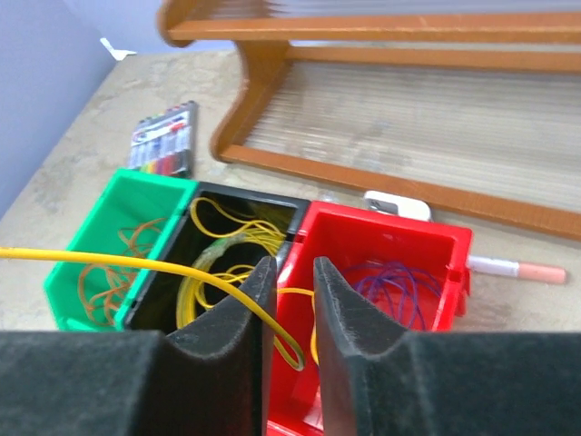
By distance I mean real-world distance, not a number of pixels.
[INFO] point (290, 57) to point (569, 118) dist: 33.2 cm.
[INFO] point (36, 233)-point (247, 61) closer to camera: Point (247, 61).
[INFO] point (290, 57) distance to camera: 52.5 cm.
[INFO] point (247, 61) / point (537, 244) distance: 36.0 cm.
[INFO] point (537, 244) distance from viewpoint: 30.6 cm.
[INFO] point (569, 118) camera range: 34.9 cm.
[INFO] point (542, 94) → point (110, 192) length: 44.4 cm.
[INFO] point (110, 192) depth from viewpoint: 42.0 cm.
